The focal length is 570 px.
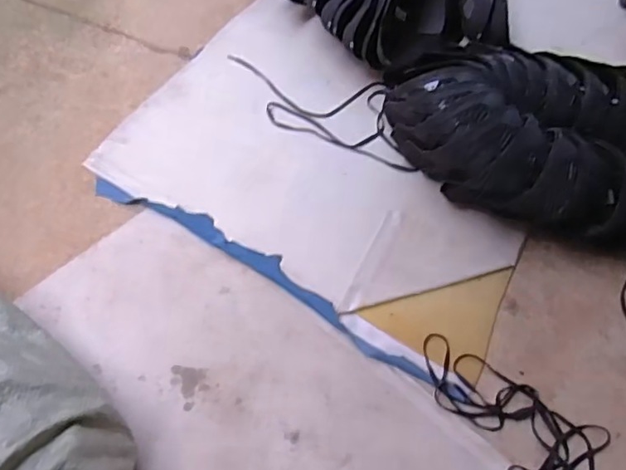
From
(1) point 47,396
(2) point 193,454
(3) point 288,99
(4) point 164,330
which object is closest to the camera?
(1) point 47,396

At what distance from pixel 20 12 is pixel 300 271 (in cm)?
92.8

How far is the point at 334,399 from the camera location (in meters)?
0.821

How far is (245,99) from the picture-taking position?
1.157m

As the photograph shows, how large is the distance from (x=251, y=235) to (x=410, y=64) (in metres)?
0.455

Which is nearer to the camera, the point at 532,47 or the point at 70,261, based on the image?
the point at 70,261

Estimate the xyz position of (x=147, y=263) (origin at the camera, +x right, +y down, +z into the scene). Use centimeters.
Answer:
(-26.3, 4.7, 96.1)

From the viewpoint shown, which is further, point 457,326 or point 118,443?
point 457,326

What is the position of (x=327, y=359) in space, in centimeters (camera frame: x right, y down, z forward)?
(2.4, 18.5, 85.0)

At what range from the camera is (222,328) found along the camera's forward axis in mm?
885

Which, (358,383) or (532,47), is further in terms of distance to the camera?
(532,47)

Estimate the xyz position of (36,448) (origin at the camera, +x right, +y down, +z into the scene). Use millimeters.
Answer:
(-301, 236, 669)

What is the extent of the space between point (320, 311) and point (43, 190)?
554 millimetres

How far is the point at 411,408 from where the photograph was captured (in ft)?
2.633

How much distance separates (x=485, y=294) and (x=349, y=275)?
0.747 ft

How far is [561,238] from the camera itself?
3.148 ft

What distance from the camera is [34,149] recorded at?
1136 millimetres

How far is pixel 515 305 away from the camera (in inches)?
35.87

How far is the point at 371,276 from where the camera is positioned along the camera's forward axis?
0.940 metres

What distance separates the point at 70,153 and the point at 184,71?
0.899 feet

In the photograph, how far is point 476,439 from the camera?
78.0 cm

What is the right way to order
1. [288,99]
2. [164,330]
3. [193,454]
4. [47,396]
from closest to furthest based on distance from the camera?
[47,396], [193,454], [164,330], [288,99]

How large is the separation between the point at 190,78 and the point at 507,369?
0.831 m
